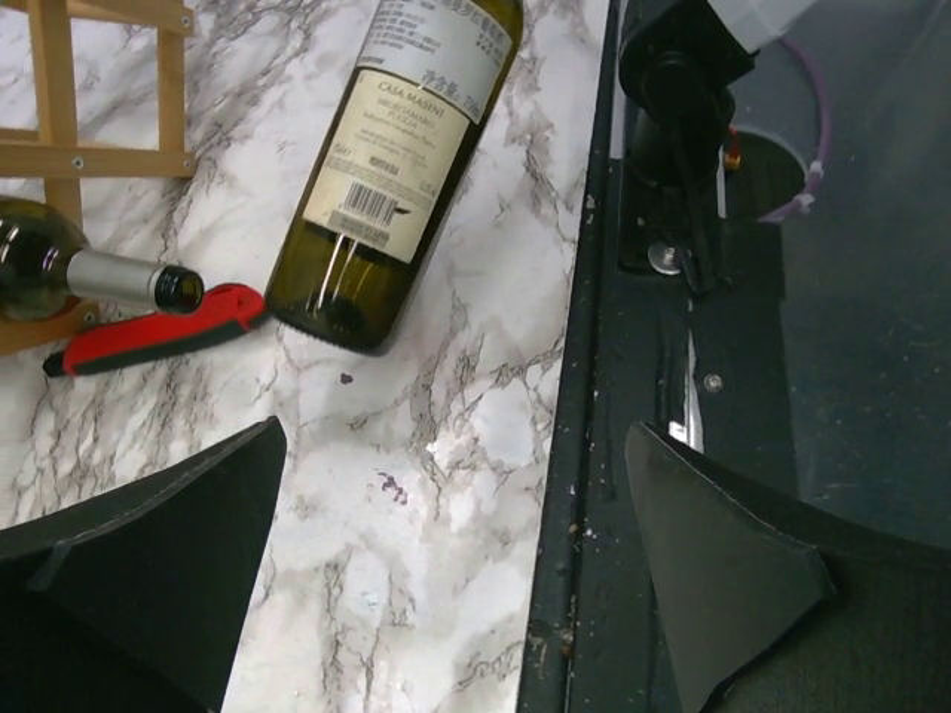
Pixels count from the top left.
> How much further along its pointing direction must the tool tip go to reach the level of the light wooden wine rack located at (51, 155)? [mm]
245 millimeters
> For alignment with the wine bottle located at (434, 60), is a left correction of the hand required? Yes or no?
yes
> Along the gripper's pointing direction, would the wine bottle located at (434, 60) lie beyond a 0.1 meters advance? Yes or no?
yes
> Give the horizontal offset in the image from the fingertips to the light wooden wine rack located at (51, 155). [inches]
left 10 inches
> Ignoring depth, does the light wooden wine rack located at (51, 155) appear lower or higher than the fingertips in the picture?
higher
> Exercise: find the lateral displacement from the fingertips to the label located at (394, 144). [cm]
left 3 centimeters
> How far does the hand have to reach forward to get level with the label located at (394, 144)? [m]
0.18 meters
